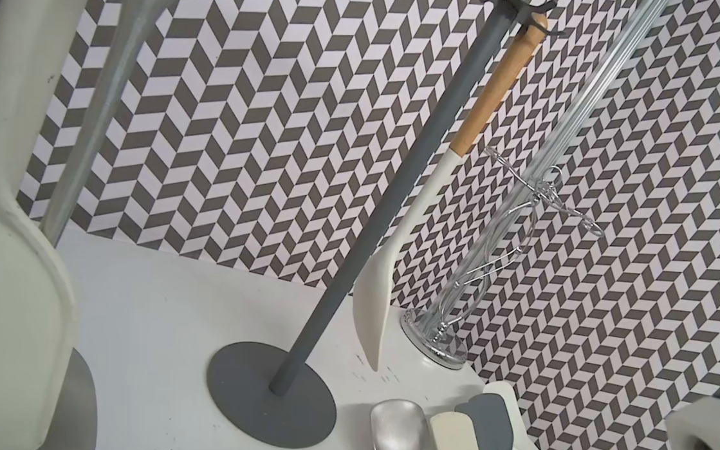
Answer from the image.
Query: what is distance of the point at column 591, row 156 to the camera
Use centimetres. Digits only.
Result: 82.6
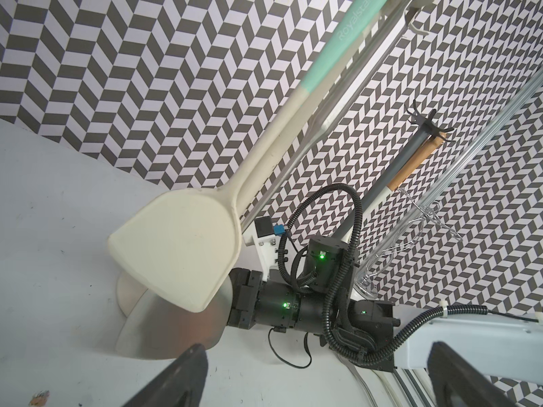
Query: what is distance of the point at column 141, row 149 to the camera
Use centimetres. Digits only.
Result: 48.6
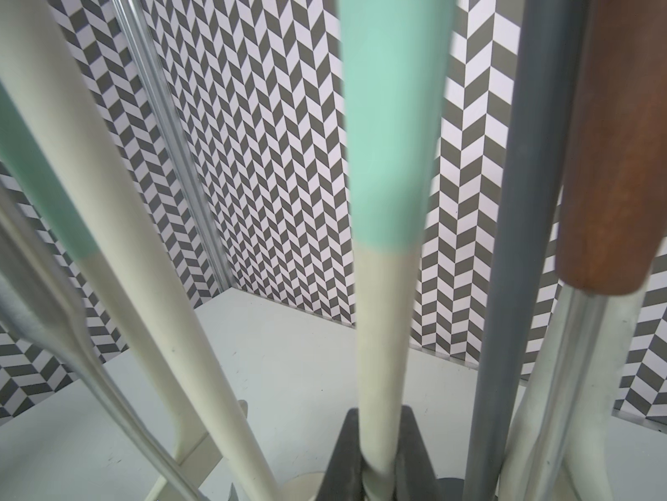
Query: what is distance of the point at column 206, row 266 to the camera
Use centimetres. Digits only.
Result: 73.6
